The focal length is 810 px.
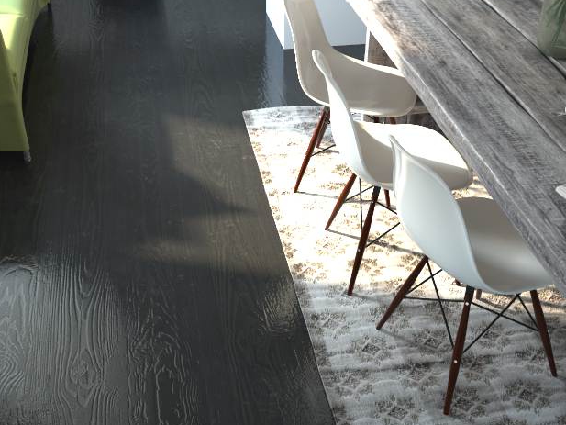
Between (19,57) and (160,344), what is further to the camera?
(19,57)

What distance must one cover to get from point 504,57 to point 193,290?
4.25 ft

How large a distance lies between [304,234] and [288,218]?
12 centimetres

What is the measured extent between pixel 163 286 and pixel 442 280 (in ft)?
3.21

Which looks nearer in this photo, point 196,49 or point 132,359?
point 132,359

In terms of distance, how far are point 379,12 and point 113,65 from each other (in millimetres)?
1955

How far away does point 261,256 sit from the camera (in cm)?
300

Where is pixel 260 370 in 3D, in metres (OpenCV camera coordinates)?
(-0.07, 0.48, 2.53)

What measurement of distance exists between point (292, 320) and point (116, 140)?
1.44 metres

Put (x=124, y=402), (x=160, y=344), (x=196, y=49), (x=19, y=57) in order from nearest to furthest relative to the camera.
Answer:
(x=124, y=402) → (x=160, y=344) → (x=19, y=57) → (x=196, y=49)

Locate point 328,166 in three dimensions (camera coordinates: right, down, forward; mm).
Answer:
(198, -199, 3522)

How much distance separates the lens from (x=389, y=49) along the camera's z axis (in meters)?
2.72

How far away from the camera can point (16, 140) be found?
137 inches

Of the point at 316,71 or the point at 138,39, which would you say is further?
the point at 138,39

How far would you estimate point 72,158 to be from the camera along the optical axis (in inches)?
140

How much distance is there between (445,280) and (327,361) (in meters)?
0.59

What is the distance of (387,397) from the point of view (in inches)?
95.9

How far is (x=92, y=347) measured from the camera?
260 centimetres

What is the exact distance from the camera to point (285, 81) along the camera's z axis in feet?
14.0

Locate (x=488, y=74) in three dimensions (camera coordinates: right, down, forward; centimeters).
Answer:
(63, -42, 248)

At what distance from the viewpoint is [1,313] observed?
2.72 metres

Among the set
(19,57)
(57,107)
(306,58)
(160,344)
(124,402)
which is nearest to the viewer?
(124,402)

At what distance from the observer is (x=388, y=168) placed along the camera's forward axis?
275cm
